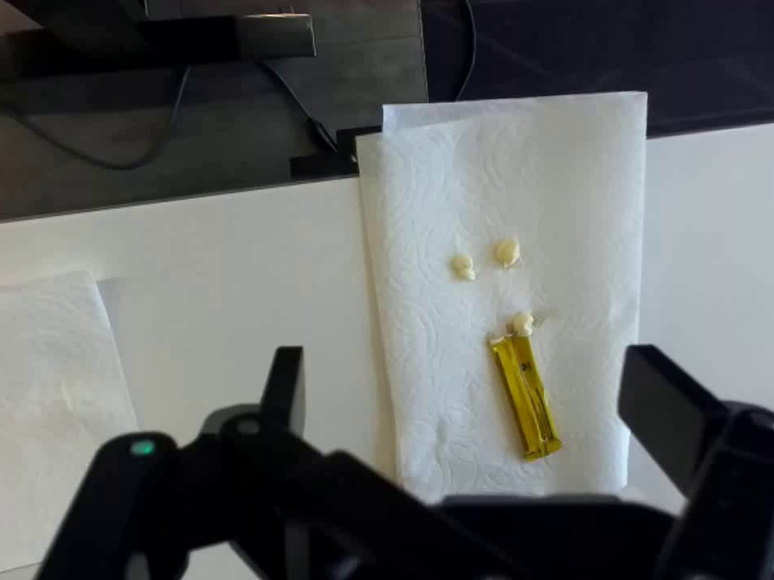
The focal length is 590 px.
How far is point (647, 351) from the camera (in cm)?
15.1
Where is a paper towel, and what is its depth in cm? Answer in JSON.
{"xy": [528, 174], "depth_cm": 36.8}
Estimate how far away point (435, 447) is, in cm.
39.8
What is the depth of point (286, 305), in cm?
36.1
